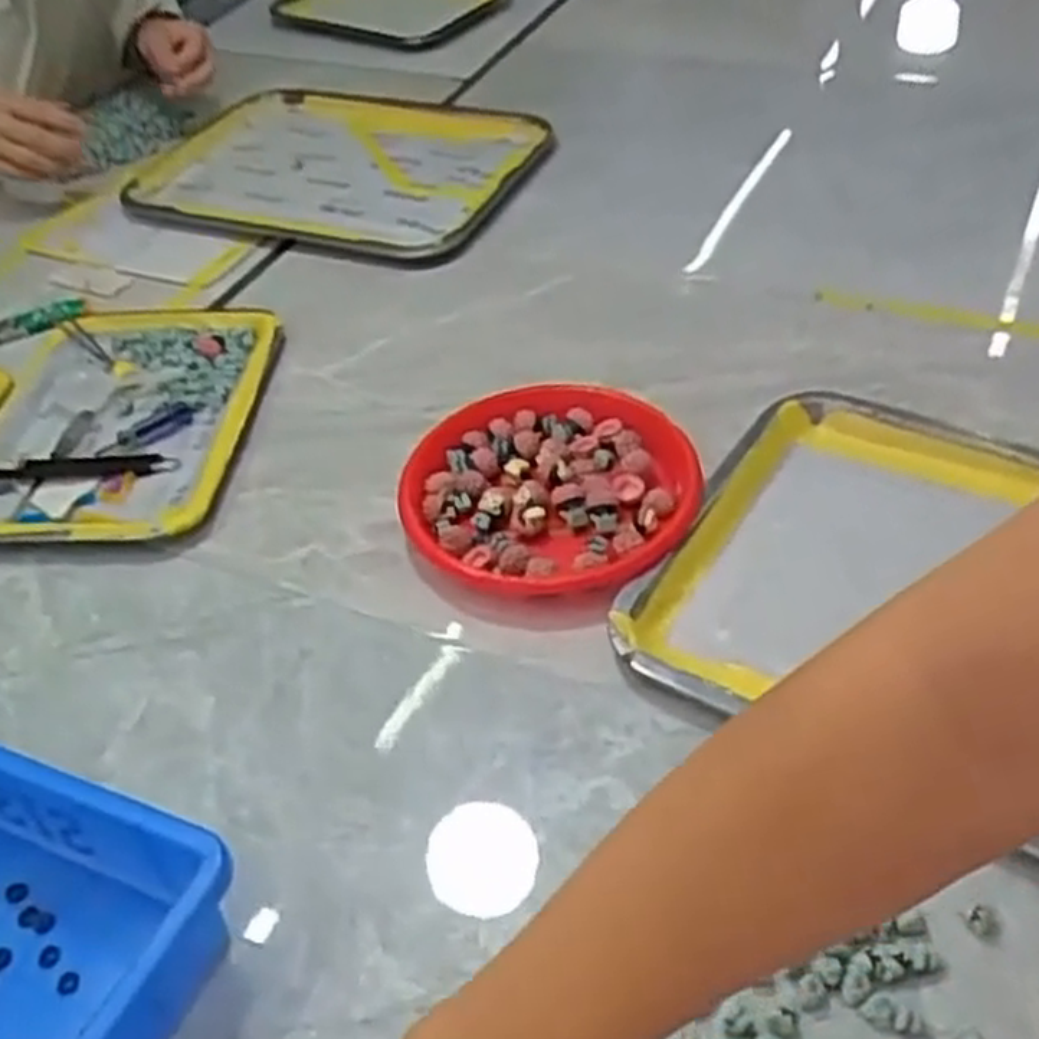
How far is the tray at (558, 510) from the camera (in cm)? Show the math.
Edges: (396, 491), (703, 491)
True size ≈ 18.7 cm
Size in pixels = 703 − 396 = 307 px
Focal length ≈ 1110 px
Depth = focal length × true size ÷ size in pixels = 1110 × 18.7 ÷ 307 = 67.6 cm
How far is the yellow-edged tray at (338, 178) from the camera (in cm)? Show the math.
Edges: (121, 200), (552, 129)
True size ≈ 39.3 cm
Size in pixels = √((552 − 121)² + (200 − 129)²) = 437 px
Depth = focal length × true size ÷ size in pixels = 1110 × 39.3 ÷ 437 = 99.8 cm
